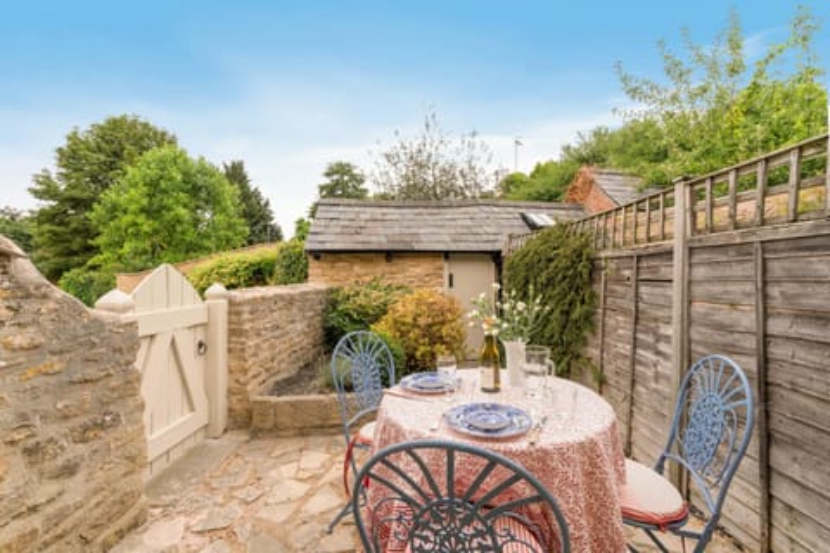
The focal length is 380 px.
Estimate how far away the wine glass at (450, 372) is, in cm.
242.8
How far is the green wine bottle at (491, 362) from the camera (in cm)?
229.9
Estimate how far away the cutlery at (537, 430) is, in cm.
164.5
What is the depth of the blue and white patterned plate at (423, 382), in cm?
228.0
